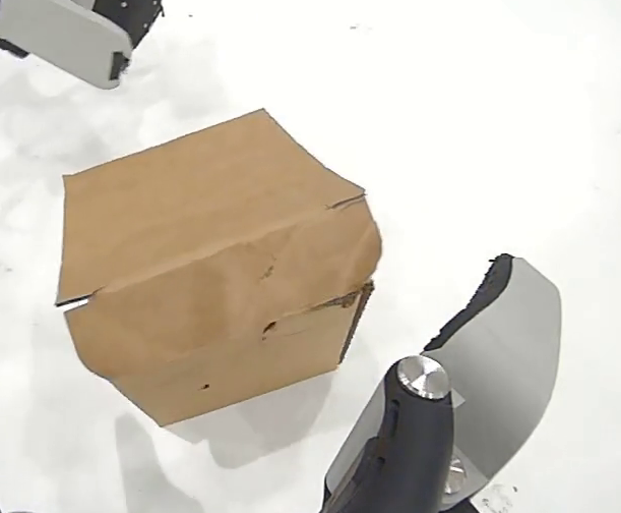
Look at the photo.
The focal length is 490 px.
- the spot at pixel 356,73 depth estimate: 304 mm
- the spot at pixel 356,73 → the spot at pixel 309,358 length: 190 mm
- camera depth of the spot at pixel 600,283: 244 mm
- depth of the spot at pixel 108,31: 151 mm
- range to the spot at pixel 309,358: 191 mm
